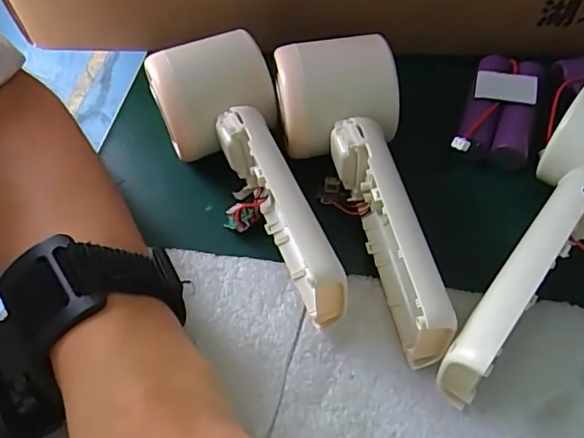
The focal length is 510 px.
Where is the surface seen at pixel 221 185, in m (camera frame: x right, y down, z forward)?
(-0.037, -0.017, 0.267)

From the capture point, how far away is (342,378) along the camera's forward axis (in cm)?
20.3

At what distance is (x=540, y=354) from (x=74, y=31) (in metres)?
0.322

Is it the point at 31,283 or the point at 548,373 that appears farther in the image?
the point at 548,373

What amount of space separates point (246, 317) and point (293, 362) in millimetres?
28

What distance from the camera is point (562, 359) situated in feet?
0.657

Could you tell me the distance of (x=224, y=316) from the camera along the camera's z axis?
220 millimetres

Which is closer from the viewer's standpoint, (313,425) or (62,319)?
(62,319)

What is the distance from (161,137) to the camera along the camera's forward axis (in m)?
0.280

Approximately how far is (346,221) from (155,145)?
11.6 cm

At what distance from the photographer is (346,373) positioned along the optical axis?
20.4cm

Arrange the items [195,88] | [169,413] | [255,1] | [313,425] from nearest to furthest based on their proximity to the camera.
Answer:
[169,413] → [313,425] → [195,88] → [255,1]

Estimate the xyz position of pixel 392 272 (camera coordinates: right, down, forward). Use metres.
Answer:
(0.044, 0.023, 0.225)

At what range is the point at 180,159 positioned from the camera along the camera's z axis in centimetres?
27.6

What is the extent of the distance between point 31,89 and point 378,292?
193 millimetres

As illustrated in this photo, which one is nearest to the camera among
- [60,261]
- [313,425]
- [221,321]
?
[60,261]

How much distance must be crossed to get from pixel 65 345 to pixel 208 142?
132 mm

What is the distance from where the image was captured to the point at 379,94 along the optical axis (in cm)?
24.5

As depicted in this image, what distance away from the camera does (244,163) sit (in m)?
0.239

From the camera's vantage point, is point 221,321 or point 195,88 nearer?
point 221,321

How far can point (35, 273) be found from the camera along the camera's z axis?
0.173 metres

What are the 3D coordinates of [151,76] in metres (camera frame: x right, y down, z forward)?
(-0.069, -0.070, 0.254)

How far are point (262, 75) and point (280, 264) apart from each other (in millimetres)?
91
